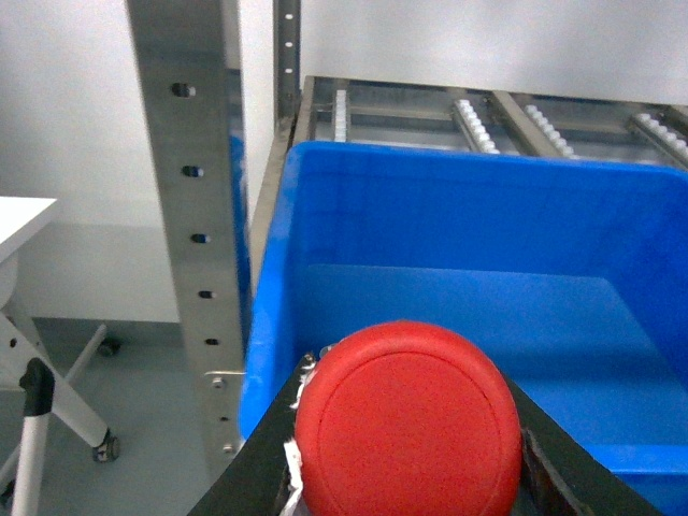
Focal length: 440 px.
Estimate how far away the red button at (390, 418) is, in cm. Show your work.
Actual span: about 3.5 cm
Edge pixels: (296, 418), (518, 418)
Apparent span = 518 - 296 = 222 px
Depth = focal length * actual span / apparent span = 440 * 3.5 / 222 = 6.9 cm
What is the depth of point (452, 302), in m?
0.501
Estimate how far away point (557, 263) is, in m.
0.537
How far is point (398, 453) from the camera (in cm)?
6.5
